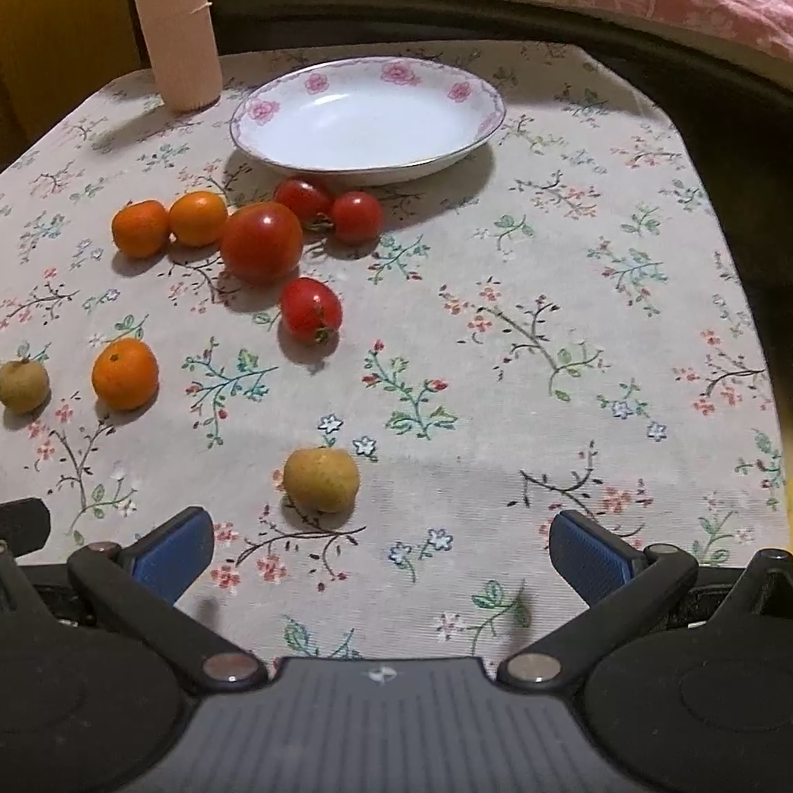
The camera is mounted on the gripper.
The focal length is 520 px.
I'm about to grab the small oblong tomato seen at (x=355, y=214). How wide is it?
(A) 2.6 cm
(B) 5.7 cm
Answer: (A) 2.6 cm
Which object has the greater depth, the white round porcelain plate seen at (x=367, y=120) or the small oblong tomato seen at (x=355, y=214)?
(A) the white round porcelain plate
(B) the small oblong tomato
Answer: (A) the white round porcelain plate
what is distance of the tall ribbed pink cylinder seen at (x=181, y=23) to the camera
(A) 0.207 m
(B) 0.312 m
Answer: (B) 0.312 m
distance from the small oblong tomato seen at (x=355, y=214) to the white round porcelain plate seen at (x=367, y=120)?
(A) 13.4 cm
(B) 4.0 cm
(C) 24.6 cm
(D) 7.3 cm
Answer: (A) 13.4 cm
